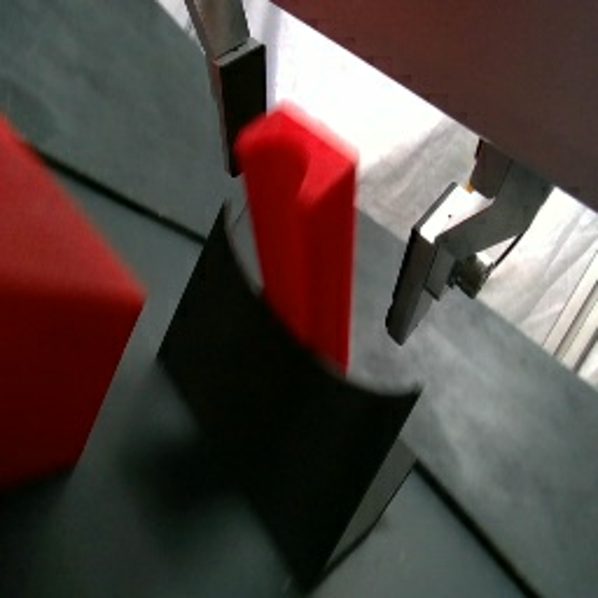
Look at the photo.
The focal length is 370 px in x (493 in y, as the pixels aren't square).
**Question:** depth of the spot at pixel (293,398)
No need to be exact.
**Answer:** Around 15 cm

**Question:** Depth estimate for the spot at pixel (512,517), please. No need to be exact.
**Answer:** Around 31 cm

**Question:** Under 51 cm from the camera, the spot at pixel (281,54)?
**Answer:** No

**Question:** In terms of distance to the camera, which is greater: the spot at pixel (575,265) or the spot at pixel (466,473)?
**Answer:** The spot at pixel (575,265)

**Question:** Estimate the camera's range to the spot at pixel (356,300). No need to be exact.
**Answer:** Around 44 cm

**Question:** So how far away from us is the spot at pixel (554,246) in this picture? No need to be exact.
**Answer:** Around 50 cm

